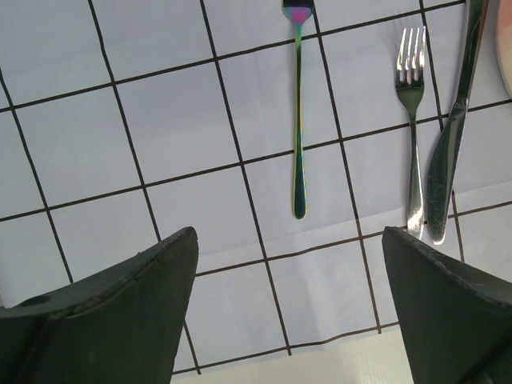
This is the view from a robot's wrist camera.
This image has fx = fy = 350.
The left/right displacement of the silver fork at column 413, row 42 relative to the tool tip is 9.5 cm to the right.
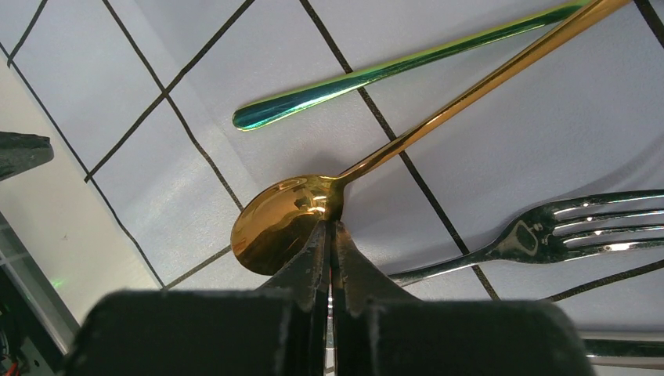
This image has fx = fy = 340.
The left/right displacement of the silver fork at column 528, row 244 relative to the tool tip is 7.4 cm to the right.
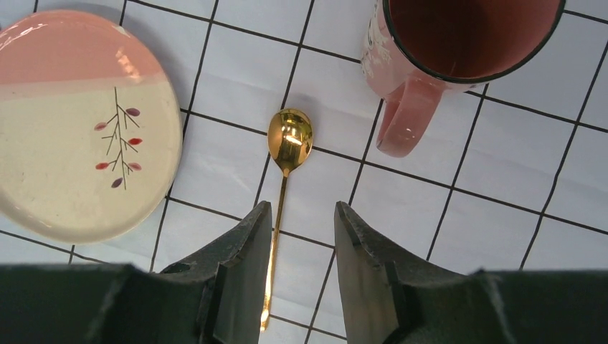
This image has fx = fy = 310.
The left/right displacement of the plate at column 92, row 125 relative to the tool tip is 19.5 cm to the left.
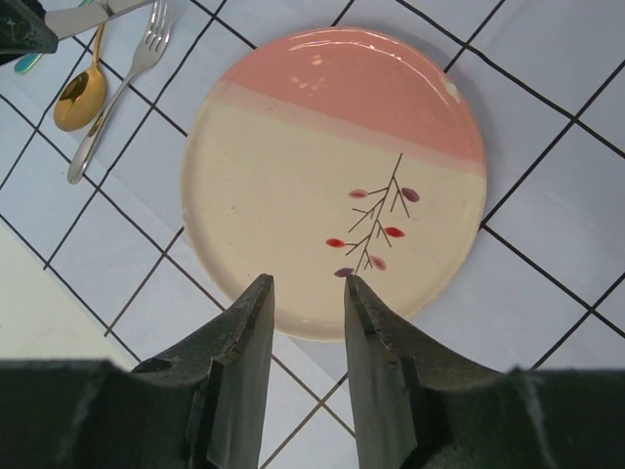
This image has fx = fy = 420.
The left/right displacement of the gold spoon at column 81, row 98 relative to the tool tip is 18.0 cm to the left.
